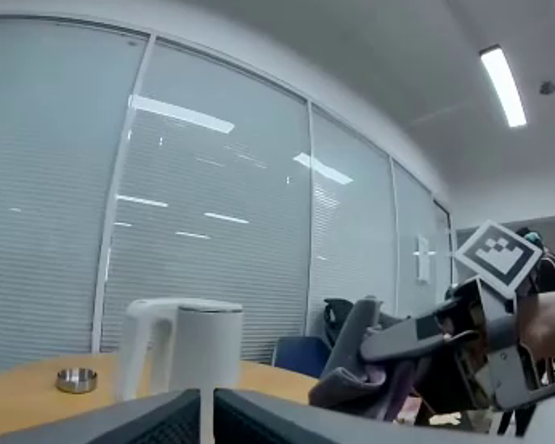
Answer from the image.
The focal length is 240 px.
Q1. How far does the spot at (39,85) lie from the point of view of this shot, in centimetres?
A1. 73.7

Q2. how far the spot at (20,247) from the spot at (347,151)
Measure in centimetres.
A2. 212.2

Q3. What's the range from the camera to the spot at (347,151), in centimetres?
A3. 196.9

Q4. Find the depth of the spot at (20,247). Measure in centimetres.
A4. 58.4

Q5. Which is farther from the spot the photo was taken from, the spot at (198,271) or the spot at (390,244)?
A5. spot at (390,244)

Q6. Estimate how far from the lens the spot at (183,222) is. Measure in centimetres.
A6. 102.9

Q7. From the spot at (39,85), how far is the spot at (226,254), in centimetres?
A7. 121.5

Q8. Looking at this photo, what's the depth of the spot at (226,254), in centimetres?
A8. 112.8

